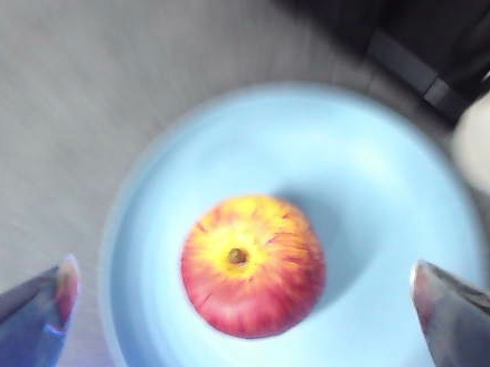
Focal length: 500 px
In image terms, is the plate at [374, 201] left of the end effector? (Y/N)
N
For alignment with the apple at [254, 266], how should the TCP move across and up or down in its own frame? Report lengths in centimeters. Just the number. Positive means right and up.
0.4, -4.5
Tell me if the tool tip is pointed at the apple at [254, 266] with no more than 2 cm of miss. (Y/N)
N
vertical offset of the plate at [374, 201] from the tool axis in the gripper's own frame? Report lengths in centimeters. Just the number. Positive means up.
-4.2
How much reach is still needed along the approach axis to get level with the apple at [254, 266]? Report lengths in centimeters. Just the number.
7.7
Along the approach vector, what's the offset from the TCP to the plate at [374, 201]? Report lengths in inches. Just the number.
5.6
